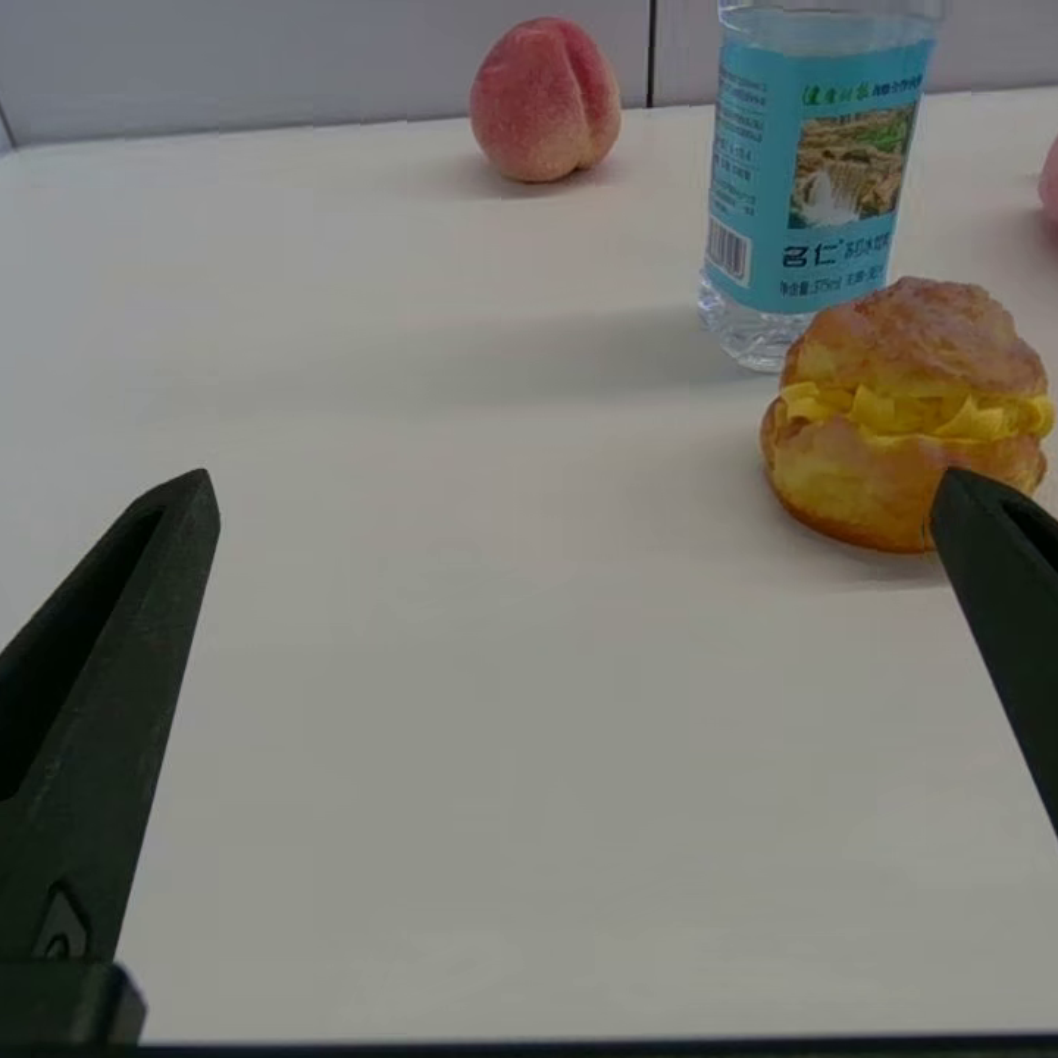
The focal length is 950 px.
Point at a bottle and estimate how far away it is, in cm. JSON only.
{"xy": [825, 56], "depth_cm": 27.7}
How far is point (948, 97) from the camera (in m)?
0.58
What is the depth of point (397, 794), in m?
0.21
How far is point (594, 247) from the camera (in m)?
0.43
